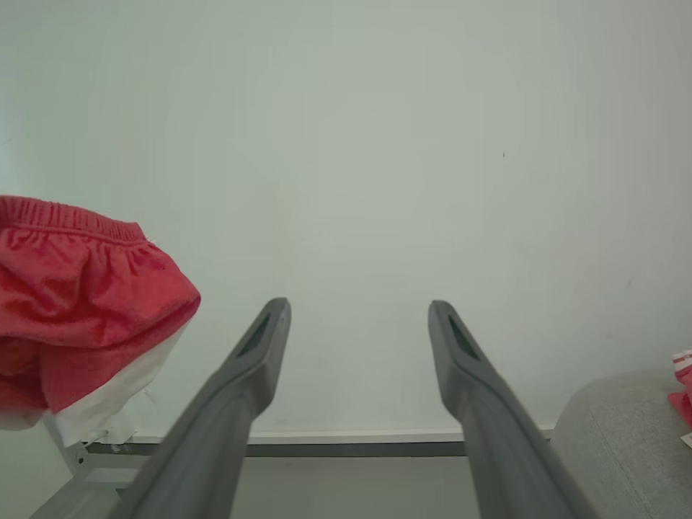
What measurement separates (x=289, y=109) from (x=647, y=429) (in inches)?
25.08

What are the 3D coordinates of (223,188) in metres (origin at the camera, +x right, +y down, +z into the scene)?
(-0.228, -0.132, 0.686)

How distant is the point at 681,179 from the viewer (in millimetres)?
498

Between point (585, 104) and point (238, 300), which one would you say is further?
point (238, 300)

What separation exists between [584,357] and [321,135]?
2.002ft

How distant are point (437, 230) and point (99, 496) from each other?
101.0 cm

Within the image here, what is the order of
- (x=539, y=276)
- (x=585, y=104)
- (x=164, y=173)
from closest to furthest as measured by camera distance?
(x=585, y=104)
(x=539, y=276)
(x=164, y=173)

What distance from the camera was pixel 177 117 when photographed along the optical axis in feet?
2.19

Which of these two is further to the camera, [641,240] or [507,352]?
[507,352]

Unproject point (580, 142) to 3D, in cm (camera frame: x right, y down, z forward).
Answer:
(35.1, -17.6, 52.1)

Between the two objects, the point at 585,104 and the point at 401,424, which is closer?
the point at 585,104

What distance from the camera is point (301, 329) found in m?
0.73

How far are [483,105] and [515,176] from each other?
0.12 meters

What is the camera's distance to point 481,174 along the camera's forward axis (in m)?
0.57

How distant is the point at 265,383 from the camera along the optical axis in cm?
8.6

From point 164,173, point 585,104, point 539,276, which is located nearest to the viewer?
point 585,104

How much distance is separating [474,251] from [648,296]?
0.30 meters

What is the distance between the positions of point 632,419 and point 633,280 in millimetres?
333

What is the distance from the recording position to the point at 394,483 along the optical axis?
69.2cm

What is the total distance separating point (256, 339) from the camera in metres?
0.09

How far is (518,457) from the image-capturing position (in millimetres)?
60

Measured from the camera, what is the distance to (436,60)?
1.777 feet

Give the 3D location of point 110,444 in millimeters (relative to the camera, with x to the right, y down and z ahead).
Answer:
(-625, 490, 916)
